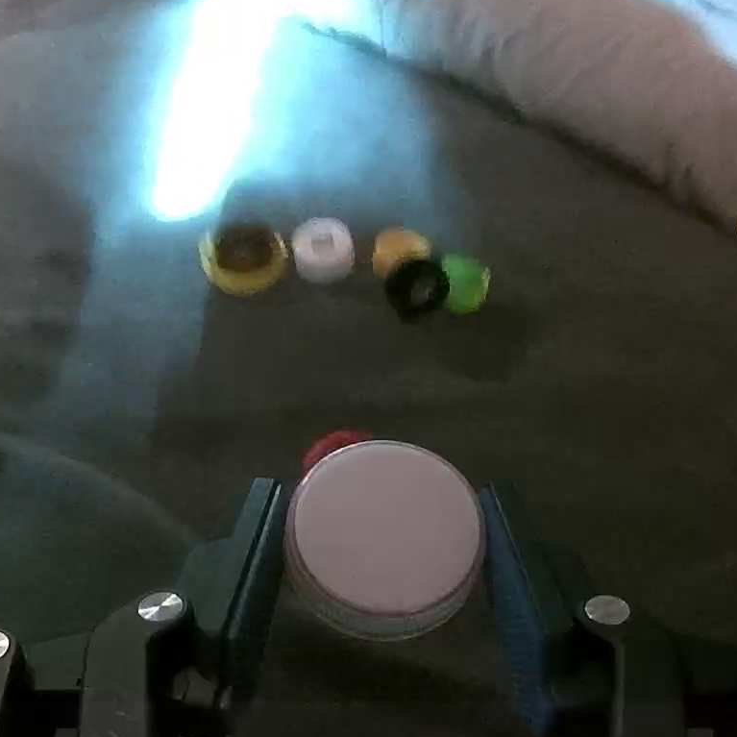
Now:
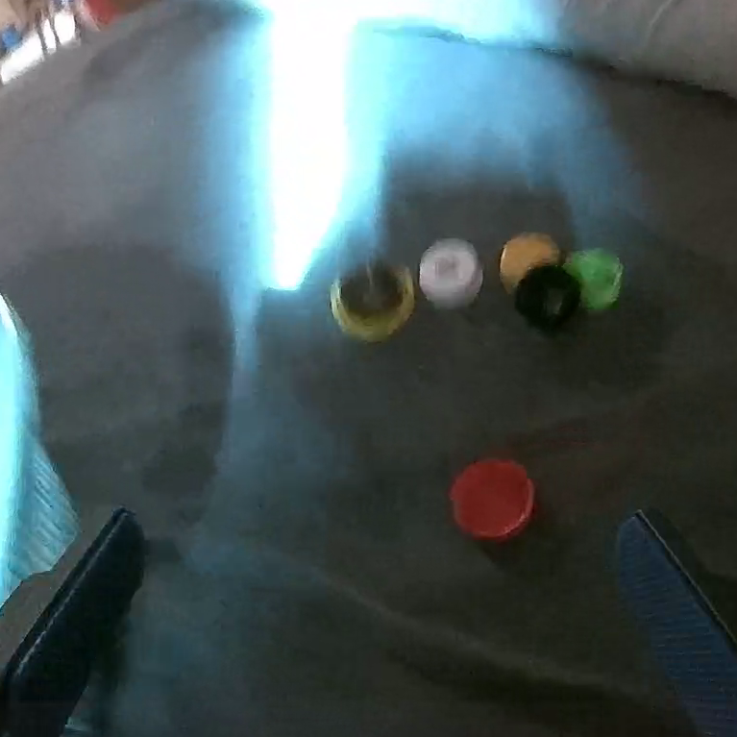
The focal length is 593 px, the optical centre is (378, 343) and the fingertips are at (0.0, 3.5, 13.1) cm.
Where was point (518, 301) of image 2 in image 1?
[385, 286]
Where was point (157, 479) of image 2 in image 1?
out of view
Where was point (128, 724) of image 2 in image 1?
out of view
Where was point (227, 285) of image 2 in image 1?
[102, 218]
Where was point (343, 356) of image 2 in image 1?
[204, 302]
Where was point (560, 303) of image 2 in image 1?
[427, 293]
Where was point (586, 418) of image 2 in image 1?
[434, 401]
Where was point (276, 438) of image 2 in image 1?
[120, 367]
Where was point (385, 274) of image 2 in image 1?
[260, 237]
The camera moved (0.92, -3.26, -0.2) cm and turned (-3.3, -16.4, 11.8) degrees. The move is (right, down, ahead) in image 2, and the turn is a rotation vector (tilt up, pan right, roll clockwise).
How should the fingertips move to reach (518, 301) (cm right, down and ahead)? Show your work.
Match in image 1: (385, 286)
Lens distortion: small
With the camera's turn undone = (385, 286) rotated by (3.3, 16.4, -11.8) degrees = (543, 230)
Disparity in y = 230 − 301 = -71 px
Pixels from centre = 230 − 343 = -113 px
Depth = (focal length × move down − pixels from centre × move ahead) ÷ disparity = (593 × (-3.26) − (-113) × (-0.2)) ÷ (-71) = (-1933.18 − 22.6) ÷ (-71) = -1955.78 ÷ (-71) = 27.5 cm
Right of the camera = (x − centre x) × depth ÷ focal length = (518 − 378) × 27.5 ÷ 593 = 6.5 cm
Down from the camera = (y − centre y) × depth ÷ focal length = (301 − 343) × 27.5 ÷ 593 = -1.9 cm
From the fingertips = (right, down, depth) − fingertips = (6.5, -1.9, 27.5) − (0.0, 3.5, 13.1) = (6.5, -5.4, 14.4) cm
Would closing now pinch that exact spot? no
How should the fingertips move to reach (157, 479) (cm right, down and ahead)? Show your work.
Match in image 1: out of view, so can't triangulate
Depth ≈ 26.1 cm
Right of the camera ≈ -10.4 cm
Down from the camera ≈ 6.5 cm
From the fingertips = (right, down, depth) − fingertips = (-10.4, 6.5, 26.1) − (0.0, 3.5, 13.1) = (-10.4, 3.0, 13.0) cm
Would closing now pinch that exact spot? no
